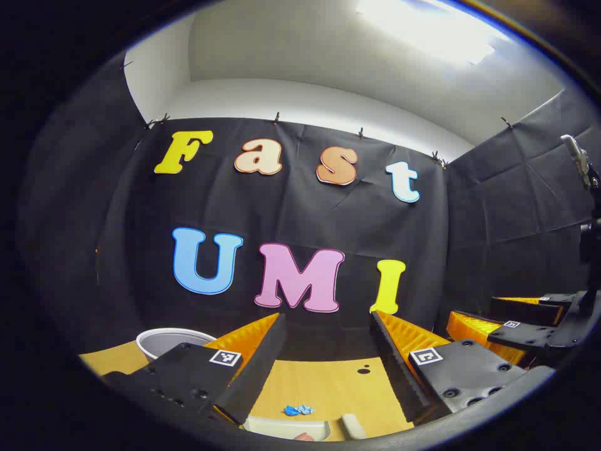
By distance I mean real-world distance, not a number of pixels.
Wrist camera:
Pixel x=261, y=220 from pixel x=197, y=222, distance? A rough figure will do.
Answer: 24 cm
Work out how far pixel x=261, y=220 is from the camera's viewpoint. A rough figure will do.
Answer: 68 cm
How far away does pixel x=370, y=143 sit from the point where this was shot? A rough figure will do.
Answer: 90 cm
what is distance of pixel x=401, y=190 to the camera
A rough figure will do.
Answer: 79 cm
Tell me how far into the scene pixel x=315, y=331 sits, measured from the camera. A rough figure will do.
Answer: 60 cm
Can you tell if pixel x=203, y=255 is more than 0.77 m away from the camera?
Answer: no
